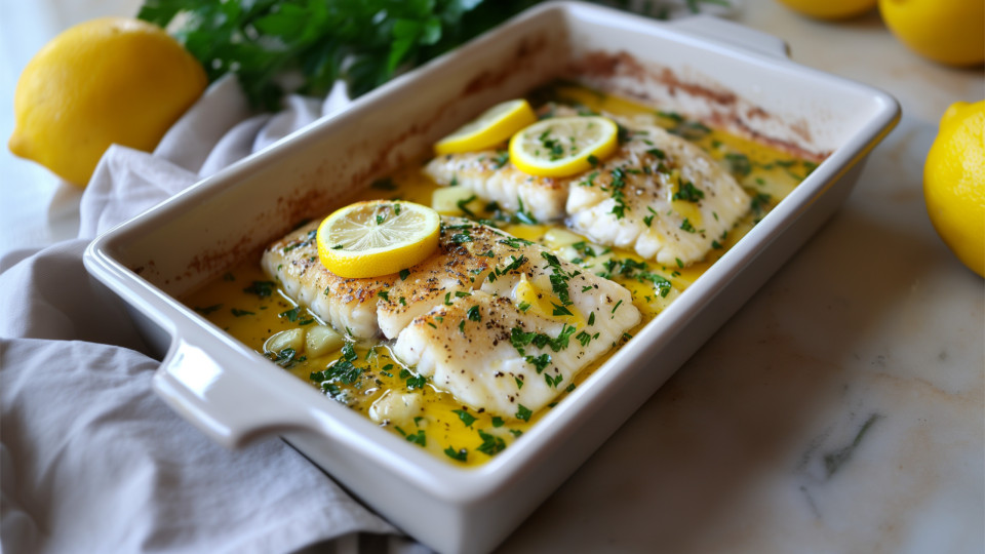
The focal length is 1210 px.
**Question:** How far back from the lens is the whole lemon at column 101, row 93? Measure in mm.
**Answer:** 567 mm

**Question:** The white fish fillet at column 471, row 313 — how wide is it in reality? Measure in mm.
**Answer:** 69 mm

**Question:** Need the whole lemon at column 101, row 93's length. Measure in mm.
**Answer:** 95 mm

